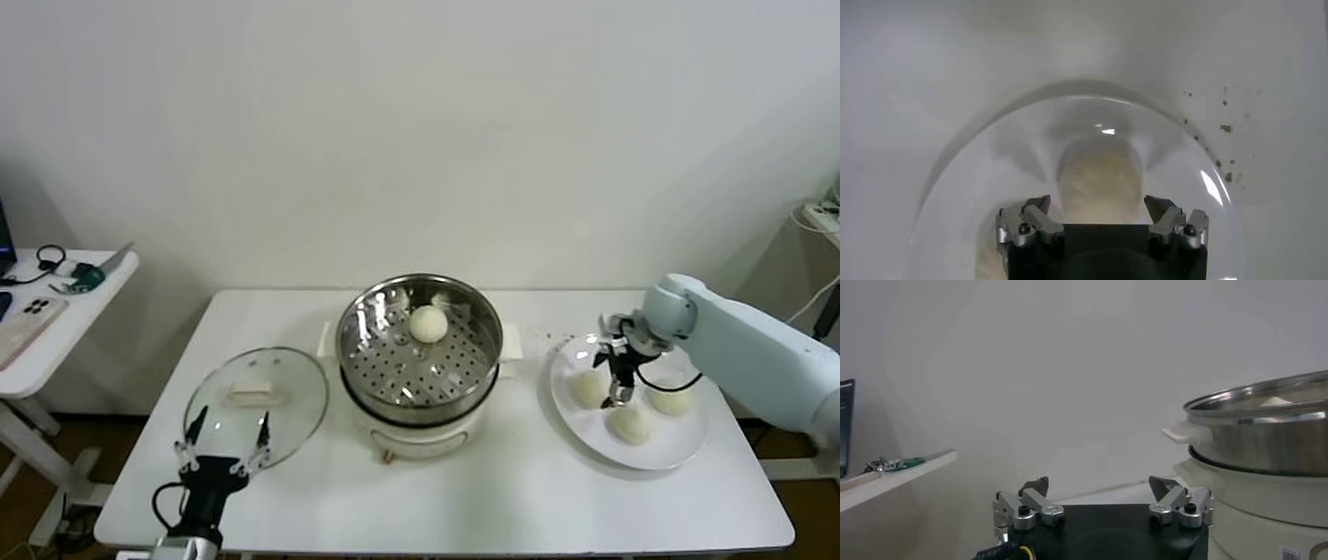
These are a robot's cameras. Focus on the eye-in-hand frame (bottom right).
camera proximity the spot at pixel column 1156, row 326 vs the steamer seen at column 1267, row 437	the steamer seen at column 1267, row 437
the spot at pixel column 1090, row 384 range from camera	658 mm
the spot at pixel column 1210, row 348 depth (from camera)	636 mm
